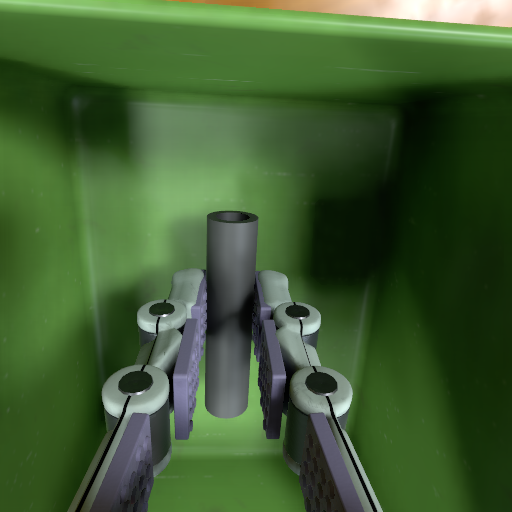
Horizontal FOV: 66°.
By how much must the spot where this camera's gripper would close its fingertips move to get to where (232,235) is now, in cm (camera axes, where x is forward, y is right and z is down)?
(-0.9, 0.1, -2.9)

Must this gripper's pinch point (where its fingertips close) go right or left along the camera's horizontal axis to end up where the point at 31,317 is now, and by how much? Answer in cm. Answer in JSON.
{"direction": "left", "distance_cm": 6.6}

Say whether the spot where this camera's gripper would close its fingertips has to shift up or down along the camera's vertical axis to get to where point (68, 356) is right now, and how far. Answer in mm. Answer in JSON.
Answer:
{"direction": "down", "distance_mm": 19}

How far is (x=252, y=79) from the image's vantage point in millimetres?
109

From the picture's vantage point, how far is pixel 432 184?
0.460ft

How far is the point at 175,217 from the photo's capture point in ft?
0.557

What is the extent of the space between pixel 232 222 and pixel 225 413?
7.8 centimetres

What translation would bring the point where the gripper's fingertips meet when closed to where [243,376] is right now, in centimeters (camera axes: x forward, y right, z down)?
(1.4, 0.4, 2.4)

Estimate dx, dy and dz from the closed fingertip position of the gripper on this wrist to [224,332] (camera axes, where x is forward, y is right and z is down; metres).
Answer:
(0.004, -0.002, 0.005)

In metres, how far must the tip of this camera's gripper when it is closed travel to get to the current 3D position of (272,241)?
0.051

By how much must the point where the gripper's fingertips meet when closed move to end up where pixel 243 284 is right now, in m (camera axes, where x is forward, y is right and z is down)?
(-0.001, 0.005, -0.013)

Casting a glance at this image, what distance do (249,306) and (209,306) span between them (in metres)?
0.015

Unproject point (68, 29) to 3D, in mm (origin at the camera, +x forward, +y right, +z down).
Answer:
(63, -30, -37)

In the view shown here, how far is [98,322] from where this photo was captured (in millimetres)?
184

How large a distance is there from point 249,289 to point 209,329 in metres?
0.022

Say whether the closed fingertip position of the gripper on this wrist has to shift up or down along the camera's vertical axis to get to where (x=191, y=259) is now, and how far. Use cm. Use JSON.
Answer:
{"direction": "up", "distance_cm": 2.1}

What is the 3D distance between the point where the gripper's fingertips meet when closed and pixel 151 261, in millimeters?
57

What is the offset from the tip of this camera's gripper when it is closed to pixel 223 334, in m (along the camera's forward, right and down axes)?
(0.004, -0.003, 0.006)

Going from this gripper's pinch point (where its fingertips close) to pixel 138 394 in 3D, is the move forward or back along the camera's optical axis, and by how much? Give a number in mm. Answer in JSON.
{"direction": "back", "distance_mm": 51}

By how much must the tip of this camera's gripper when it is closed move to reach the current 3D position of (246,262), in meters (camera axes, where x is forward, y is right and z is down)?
(-0.003, 0.006, -0.020)
